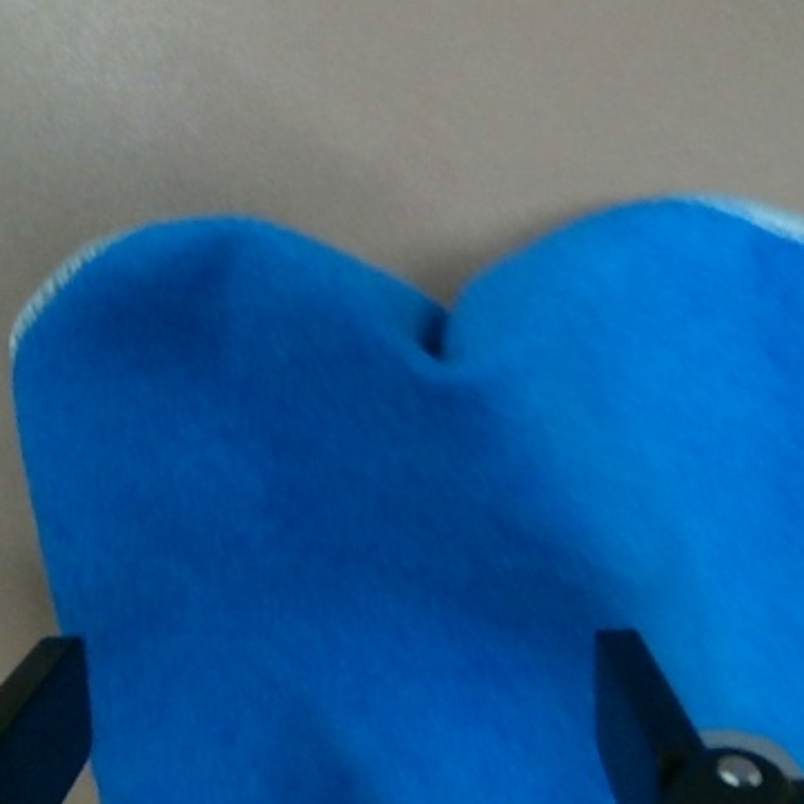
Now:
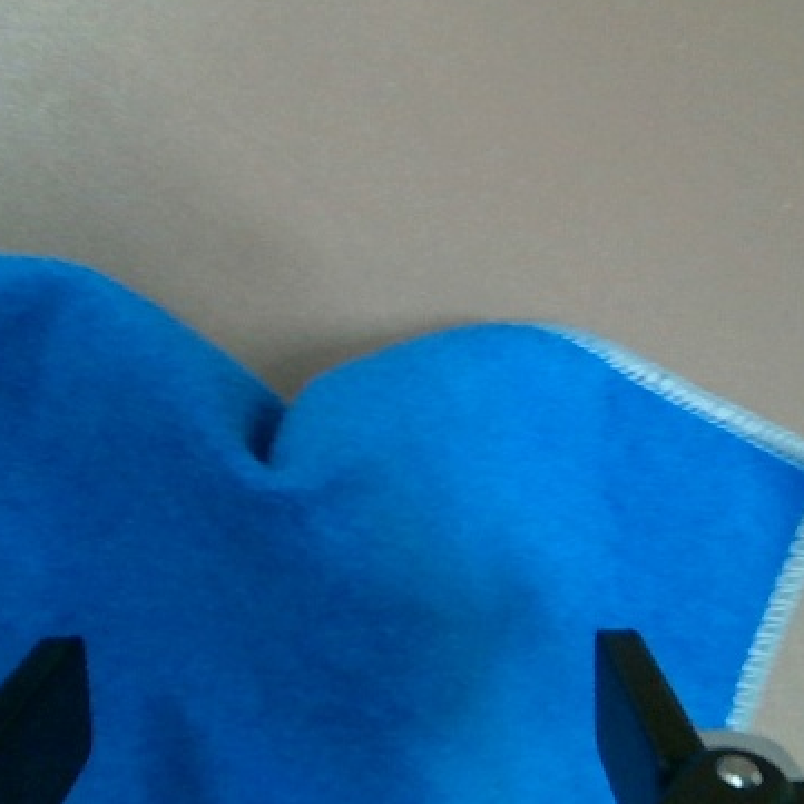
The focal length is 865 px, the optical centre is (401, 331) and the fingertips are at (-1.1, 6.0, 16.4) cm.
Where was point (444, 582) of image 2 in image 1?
[619, 449]
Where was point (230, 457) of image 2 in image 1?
[410, 360]
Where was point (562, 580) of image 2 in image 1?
[733, 435]
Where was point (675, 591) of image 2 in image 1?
out of view
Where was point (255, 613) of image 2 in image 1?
[451, 496]
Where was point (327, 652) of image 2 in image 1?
[522, 524]
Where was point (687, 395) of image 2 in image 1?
out of view
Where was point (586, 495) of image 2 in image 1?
[746, 351]
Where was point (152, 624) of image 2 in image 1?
[363, 521]
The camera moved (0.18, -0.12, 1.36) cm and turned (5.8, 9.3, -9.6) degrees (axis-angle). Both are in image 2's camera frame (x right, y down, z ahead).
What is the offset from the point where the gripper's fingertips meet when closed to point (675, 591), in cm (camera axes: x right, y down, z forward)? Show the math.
In image 1: out of view, so can't triangulate
Estimated depth ≈ 19.7 cm
Right of the camera = (x − centre x) × depth / focal length = (675 − 401) × 19.7 / 865 = 6.2 cm
Down from the camera = (y − centre y) × depth / focal length = (591 − 331) × 19.7 / 865 = 5.9 cm
Offset = (right, down, depth) − fingertips = (6.2, 5.9, 19.7) − (-1.1, 6.0, 16.4) = (7.3, -0.1, 3.3) cm
If I closed now, would that point be between the fingertips? no
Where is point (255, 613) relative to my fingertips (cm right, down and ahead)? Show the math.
In image 1: (451, 496)
Lens distortion: small
Without the rotation = (451, 496) rotated by (-5.8, -9.3, 9.6) degrees = (273, 584)
Shift in y = 584 − 613 = -29 px
Pixels from centre = 584 − 331 = 253 px
Depth = (focal length × move down − pixels from centre × move ahead) / shift = (865 × (-0.12) − 253 × 1.36) / (-29) = (-103.8 − 344.08) / (-29) = -447.88 / (-29) = 15.4 cm
Right of the camera = (x − centre x) × depth / focal length = (255 − 401) × 15.4 / 865 = -2.6 cm
Down from the camera = (y − centre y) × depth / focal length = (613 − 331) × 15.4 / 865 = 5.0 cm
Offset = (right, down, depth) − fingertips = (-2.6, 5.0, 15.4) − (-1.1, 6.0, 16.4) = (-1.5, -1.0, -1.0) cm
If I closed now, would that point be between the fingertips? maybe
